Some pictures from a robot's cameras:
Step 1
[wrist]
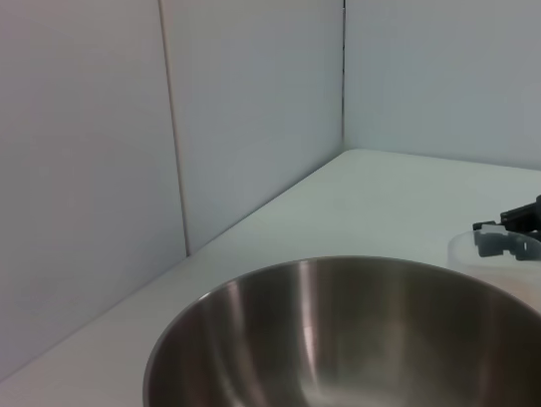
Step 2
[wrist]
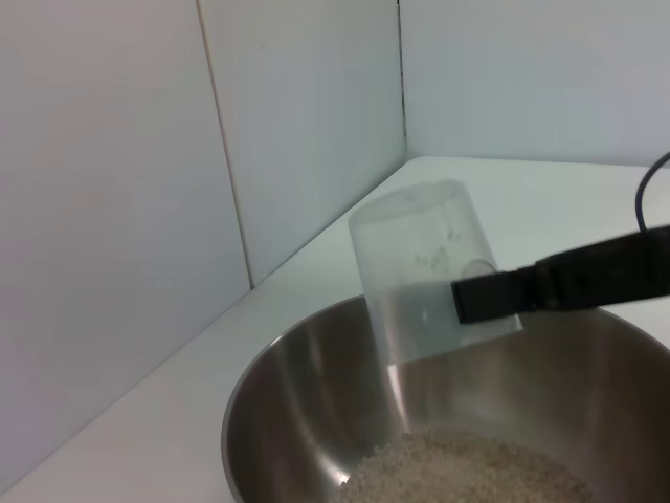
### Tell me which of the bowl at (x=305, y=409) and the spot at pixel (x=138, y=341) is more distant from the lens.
The spot at pixel (x=138, y=341).

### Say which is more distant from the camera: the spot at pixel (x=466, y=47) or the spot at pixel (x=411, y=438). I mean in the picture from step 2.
The spot at pixel (x=466, y=47).

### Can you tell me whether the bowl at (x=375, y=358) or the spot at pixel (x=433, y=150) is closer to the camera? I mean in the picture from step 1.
The bowl at (x=375, y=358).

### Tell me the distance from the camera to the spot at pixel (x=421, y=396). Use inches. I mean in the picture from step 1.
About 15.5 in.

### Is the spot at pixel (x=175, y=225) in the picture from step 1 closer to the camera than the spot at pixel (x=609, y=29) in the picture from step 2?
Yes.

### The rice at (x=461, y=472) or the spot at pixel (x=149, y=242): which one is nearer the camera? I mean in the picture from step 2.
The rice at (x=461, y=472).

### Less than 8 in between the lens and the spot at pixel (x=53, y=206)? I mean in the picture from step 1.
No.

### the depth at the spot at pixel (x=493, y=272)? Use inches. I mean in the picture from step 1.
About 17.9 in.

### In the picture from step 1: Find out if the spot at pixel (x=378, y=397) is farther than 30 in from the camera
No.

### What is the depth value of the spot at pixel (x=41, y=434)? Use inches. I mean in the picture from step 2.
About 16.5 in.

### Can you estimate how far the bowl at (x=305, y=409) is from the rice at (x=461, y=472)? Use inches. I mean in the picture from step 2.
About 3.8 in.

